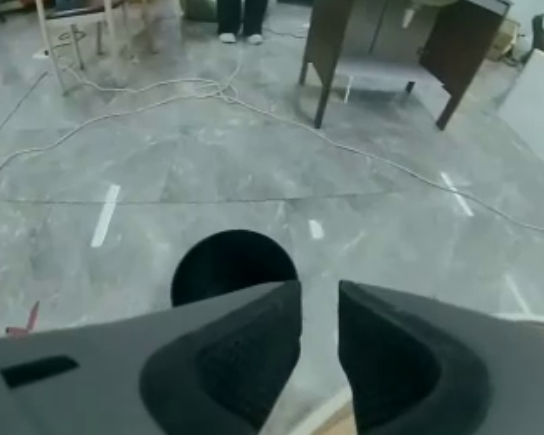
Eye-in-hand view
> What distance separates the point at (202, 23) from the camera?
183.4 cm or so.
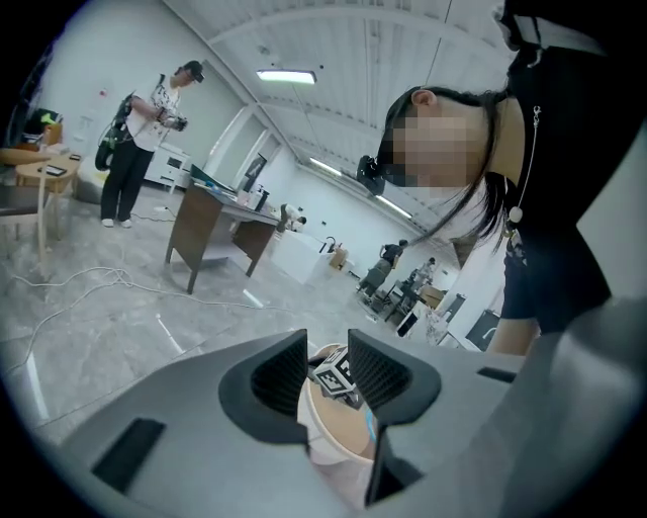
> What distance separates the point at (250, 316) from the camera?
111.7 cm or so.
